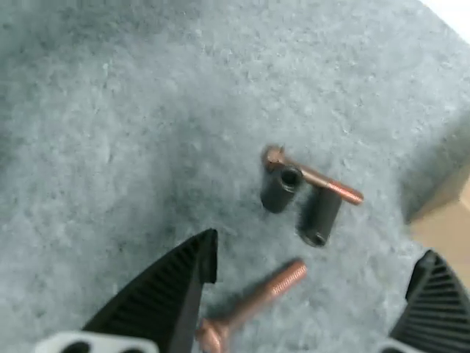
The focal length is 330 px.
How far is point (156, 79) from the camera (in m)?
0.239
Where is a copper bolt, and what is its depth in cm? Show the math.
Pixel: (275, 157)
Endpoints: (263, 153), (361, 193)
Apparent size = √((361 − 263)² + (193 − 153)²) = 106 px
True size ≈ 7.3 cm
Distance from the camera = focal length × true size ÷ apparent size = 330 × 7.3 ÷ 106 = 22.7 cm
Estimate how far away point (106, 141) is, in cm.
20.8
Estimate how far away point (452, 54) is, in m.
0.343
